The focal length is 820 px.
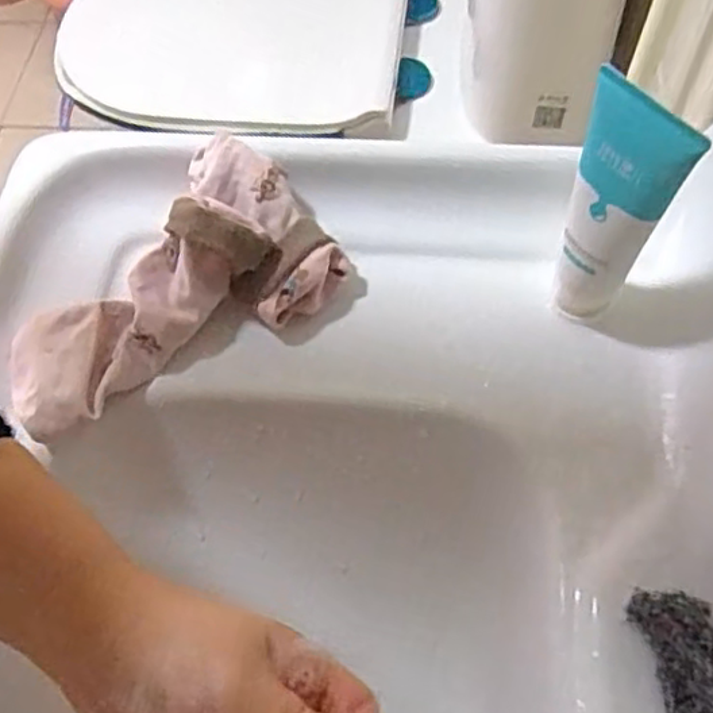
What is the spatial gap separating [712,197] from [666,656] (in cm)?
26.0

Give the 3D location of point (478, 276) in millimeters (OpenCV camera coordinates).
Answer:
(76, -50, 510)

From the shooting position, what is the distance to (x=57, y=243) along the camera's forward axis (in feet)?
1.722

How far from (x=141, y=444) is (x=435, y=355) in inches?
7.41

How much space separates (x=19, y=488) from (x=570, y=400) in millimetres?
300

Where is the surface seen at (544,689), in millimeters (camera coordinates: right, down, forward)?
(109, 192, 483)

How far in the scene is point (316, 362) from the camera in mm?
498

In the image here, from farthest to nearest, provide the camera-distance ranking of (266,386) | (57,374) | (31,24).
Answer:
(31,24) > (266,386) > (57,374)

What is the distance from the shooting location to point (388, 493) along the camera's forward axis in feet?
1.669

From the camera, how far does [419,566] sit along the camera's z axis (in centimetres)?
51.6

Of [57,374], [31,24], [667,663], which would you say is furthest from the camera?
[31,24]

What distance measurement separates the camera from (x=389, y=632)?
0.523 meters

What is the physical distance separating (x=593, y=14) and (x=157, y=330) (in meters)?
0.576

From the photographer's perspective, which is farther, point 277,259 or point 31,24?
point 31,24

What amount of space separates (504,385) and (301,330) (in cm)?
12.5

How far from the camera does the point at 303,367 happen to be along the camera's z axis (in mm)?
497

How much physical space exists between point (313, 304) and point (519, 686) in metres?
0.256

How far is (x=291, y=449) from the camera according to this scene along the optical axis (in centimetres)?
50.6

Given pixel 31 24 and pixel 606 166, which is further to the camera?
pixel 31 24

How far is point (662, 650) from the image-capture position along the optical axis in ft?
1.277

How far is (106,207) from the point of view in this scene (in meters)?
0.523

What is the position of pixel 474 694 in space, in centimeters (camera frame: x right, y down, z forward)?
(7.1, 20.3, 50.3)
